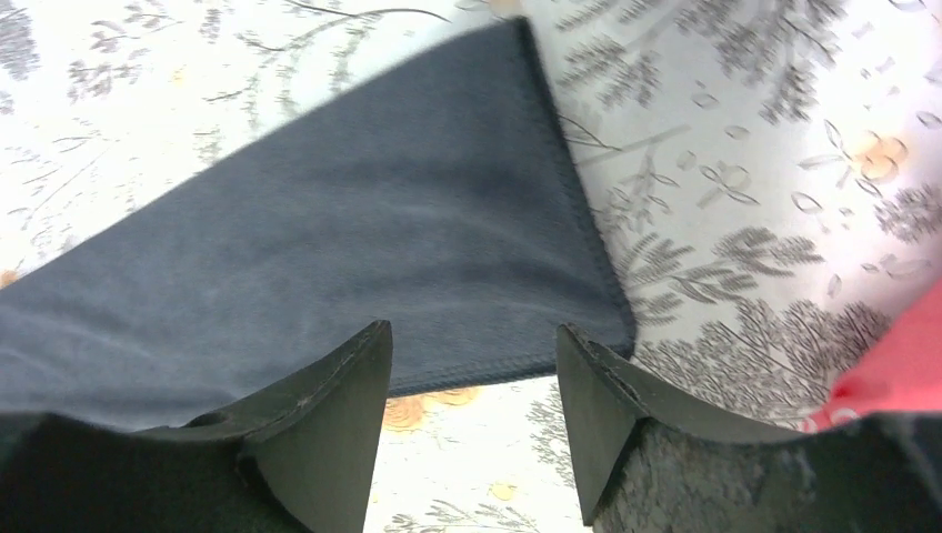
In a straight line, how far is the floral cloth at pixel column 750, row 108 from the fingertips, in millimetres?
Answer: 119 millimeters
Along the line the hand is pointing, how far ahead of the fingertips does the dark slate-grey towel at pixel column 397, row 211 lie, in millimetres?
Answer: 82 millimeters
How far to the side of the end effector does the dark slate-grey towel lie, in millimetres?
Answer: 36 millimeters left
